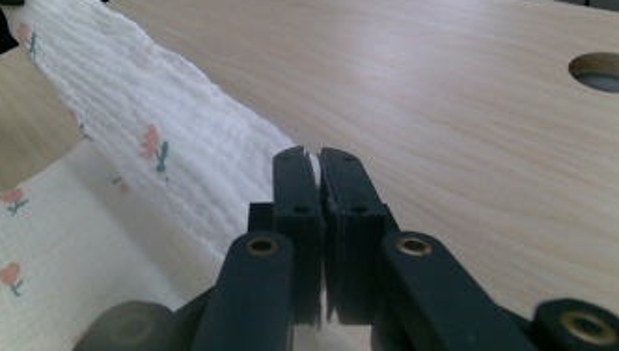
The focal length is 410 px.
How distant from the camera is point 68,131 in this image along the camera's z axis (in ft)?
1.111

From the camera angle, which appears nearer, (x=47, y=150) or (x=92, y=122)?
(x=92, y=122)

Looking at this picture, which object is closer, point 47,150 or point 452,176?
point 452,176

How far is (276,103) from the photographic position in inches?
12.70

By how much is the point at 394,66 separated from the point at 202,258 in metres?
0.216

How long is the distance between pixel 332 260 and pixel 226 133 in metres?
0.077

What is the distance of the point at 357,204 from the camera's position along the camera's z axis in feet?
0.269

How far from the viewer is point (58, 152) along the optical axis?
12.65 inches

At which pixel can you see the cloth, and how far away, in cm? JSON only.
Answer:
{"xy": [153, 148], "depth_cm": 16.0}

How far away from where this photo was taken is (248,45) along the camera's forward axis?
390 millimetres

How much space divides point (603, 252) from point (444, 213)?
0.242ft

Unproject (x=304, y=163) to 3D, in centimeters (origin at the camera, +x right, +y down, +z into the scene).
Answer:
(-0.1, -0.3, 9.8)

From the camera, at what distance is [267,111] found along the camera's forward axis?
1.045ft

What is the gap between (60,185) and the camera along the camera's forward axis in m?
0.295

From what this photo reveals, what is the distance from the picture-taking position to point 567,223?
224mm

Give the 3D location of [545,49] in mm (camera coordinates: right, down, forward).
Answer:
(182, -98, 323)

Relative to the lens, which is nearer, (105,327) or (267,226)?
(105,327)

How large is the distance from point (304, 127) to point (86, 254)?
17.0cm
